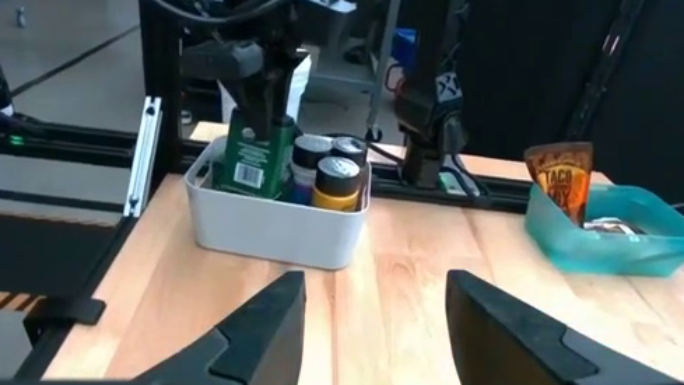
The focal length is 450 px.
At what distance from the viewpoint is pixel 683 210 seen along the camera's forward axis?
0.67 metres

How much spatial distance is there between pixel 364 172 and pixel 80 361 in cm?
31.3

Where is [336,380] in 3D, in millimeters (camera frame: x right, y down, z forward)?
(-5, 158, 374)

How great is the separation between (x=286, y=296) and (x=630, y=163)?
4.900 feet

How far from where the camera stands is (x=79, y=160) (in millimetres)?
607

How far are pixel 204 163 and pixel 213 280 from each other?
0.424 ft

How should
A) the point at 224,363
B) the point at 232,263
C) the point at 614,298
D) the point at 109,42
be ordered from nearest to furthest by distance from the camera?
1. the point at 224,363
2. the point at 232,263
3. the point at 614,298
4. the point at 109,42

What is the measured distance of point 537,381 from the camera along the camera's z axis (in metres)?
0.07

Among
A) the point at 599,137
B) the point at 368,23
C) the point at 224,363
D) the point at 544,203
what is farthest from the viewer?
the point at 368,23

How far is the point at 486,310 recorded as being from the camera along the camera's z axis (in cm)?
8.2

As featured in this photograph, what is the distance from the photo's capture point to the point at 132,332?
0.38 metres

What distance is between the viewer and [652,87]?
1.22 m

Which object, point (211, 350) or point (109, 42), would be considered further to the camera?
point (109, 42)

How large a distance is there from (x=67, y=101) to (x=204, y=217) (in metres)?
2.67

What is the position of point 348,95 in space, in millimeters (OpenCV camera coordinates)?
(47, -688, 3269)

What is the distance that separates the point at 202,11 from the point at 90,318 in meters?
0.28

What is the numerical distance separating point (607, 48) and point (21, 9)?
4.61 meters

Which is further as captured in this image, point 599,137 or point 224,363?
point 599,137

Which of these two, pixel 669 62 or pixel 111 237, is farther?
pixel 669 62

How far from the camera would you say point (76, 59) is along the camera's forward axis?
3.19m

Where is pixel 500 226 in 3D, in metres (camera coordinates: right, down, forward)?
(0.220, 0.047, 0.632)

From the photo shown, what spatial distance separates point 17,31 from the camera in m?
3.49

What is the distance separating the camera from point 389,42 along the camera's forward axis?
9.074 feet
